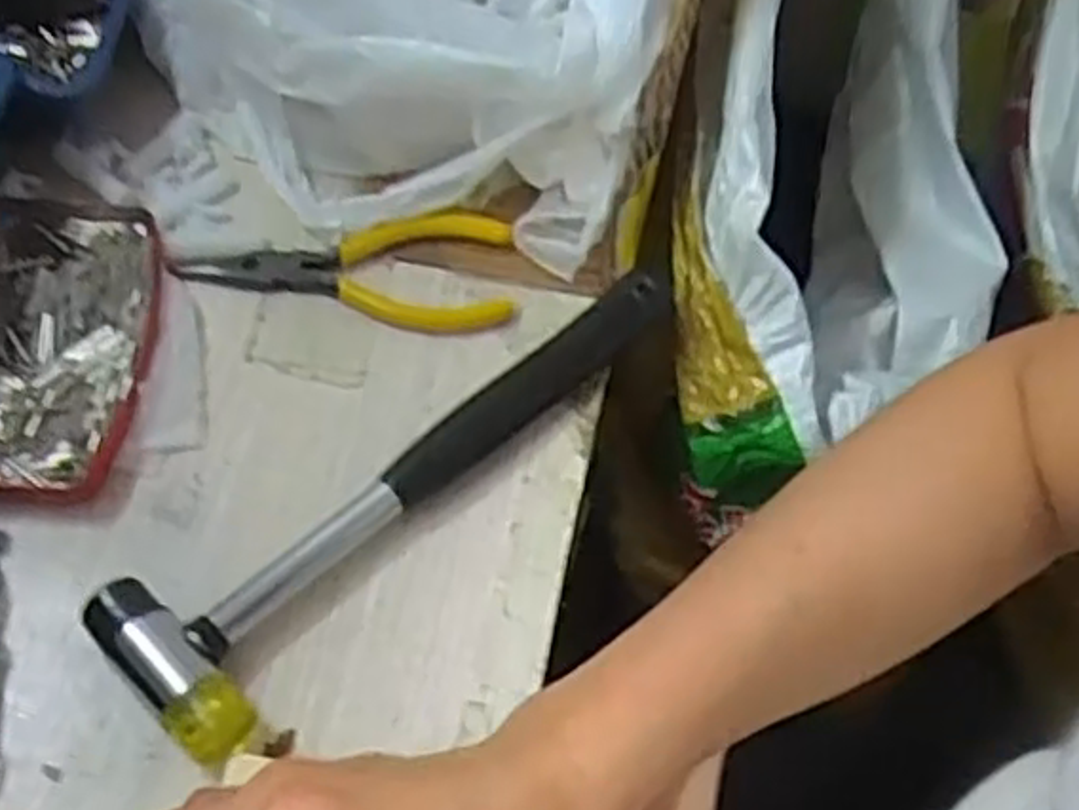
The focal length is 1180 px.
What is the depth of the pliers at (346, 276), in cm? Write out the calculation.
Edge pixels: (170, 259), (513, 313)
Physical size parallel to the image plane ≈ 12.9 cm
Apparent size = √((513 - 170)² + (313 - 259)²) = 347 px
Distance from the camera = focal length · physical size / apparent size = 1180 · 12.9 / 347 = 43.9 cm
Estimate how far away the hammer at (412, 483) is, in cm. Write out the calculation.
Edge pixels: (87, 634), (666, 291)
Physical size parallel to the image plane ≈ 22.6 cm
Apparent size = √((666 - 87)² + (634 - 291)²) = 673 px
Distance from the camera = focal length · physical size / apparent size = 1180 · 22.6 / 673 = 39.6 cm
